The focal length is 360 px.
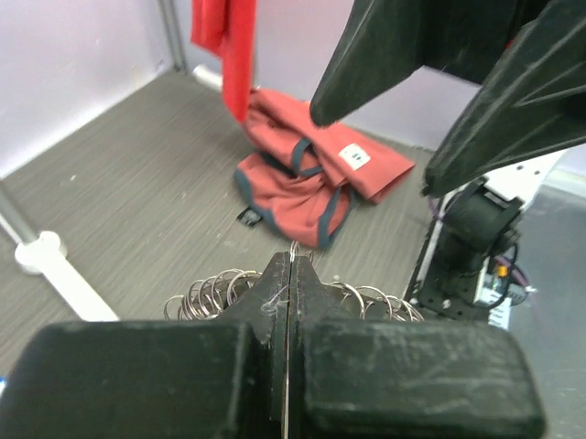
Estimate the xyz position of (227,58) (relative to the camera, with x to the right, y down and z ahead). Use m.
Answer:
(-0.097, -0.241, 0.525)

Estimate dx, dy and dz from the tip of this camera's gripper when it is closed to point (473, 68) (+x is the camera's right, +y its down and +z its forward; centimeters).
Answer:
(8.7, -8.9, 1.8)

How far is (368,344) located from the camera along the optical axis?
3.4cm

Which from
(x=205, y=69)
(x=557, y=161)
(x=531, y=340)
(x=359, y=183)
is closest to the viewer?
(x=557, y=161)

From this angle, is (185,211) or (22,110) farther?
(22,110)

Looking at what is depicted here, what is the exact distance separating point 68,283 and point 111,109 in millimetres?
453

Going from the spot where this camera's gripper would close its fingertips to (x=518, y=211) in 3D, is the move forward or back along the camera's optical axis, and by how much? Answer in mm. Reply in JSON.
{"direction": "forward", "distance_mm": 257}

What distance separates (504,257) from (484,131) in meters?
0.51

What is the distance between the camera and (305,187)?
0.60 metres

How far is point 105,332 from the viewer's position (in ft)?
0.12

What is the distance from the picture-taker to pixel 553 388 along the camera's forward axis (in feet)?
1.39

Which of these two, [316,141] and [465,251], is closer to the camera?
[465,251]

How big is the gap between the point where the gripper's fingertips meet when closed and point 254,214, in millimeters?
442

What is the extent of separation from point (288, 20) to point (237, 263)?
0.51 m

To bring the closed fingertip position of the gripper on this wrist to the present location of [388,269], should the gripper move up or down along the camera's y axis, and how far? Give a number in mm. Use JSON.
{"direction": "down", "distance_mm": 54}

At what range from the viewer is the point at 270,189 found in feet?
1.97

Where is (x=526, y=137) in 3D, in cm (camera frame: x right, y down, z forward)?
(8.7, -3.1, 13.3)

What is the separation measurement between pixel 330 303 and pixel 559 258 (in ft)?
1.99

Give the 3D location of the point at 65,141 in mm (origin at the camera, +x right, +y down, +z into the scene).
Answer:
(-450, -158, 701)

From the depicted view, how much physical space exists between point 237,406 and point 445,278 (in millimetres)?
527

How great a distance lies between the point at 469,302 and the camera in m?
0.49

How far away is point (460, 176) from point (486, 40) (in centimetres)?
8.2

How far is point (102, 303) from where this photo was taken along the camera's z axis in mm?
460

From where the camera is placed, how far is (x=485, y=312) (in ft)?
1.58

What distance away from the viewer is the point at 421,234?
0.57 m

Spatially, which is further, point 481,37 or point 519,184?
point 519,184

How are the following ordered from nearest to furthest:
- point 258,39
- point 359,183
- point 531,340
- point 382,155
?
point 531,340 → point 359,183 → point 382,155 → point 258,39
